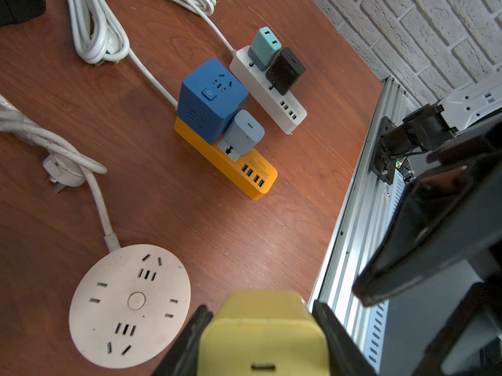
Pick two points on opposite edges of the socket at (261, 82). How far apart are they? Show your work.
Physical span ≈ 15.3 cm
Opposite edges: (235, 53), (298, 124)
Span in the image = √((298 - 235)² + (124 - 53)²) = 95 px
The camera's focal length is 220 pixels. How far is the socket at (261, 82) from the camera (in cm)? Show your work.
Depth = focal length · physical span / span in the image = 220 · 15.3 / 95 = 35.4 cm
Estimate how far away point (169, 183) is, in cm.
28.1
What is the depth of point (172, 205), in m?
0.275
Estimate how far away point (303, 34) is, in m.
0.521
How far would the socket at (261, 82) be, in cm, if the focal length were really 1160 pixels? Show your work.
Depth = focal length · physical span / span in the image = 1160 · 15.3 / 95 = 186.8 cm
